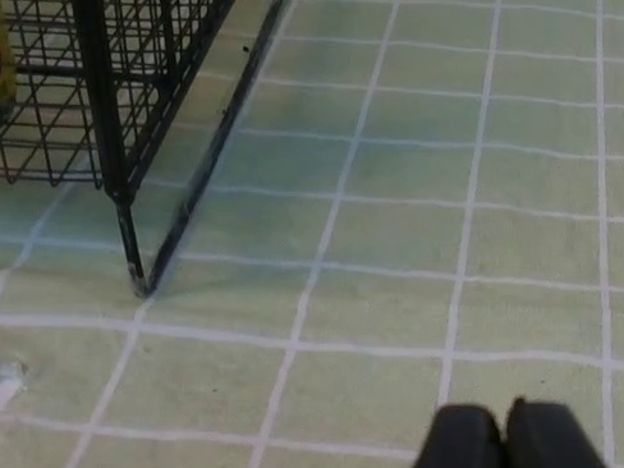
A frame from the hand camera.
**Would the surface at column 92, row 408 be farther from the viewpoint than the surface at column 478, row 132? Return a boolean.**
False

**Now find how far the surface at column 13, row 404 is from the surface at column 216, row 402. Report lengths in cm. A rough figure will do.**
6 cm

**Compute the depth of the surface at column 576, row 450 in camera coordinates. Report lengths in cm. A rough figure will do.**
10 cm

**Compute the depth of the surface at column 609, row 32 in camera coordinates. Report lengths in cm. A rough figure will do.**
52 cm

**Depth reading at the surface at column 177, row 50? Report lengths in cm. A rough figure will do.**
44 cm

**How much distance separates the camera from the surface at column 13, row 404? Report lengths in cm. A rough figure will do.**
35 cm

